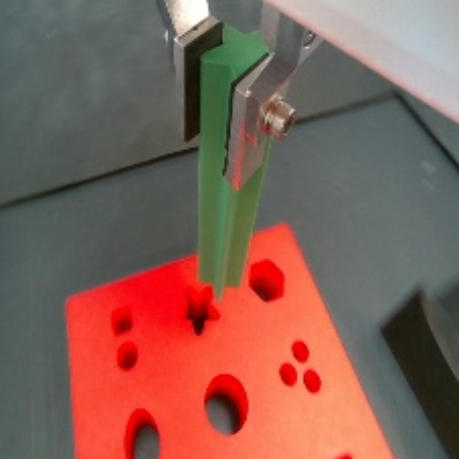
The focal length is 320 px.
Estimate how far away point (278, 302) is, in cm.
29.7
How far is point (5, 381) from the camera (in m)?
0.30
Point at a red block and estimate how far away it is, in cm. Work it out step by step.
Position in the image: (152, 346)
Edges: (71, 360), (340, 345)
Size in pixels = √((340 − 71)² + (360 − 345)²) = 269 px
Physical size ≈ 23.3 cm
Distance = focal length × physical size / size in pixels = 320 × 23.3 / 269 = 27.7 cm
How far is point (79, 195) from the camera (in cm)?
40.9
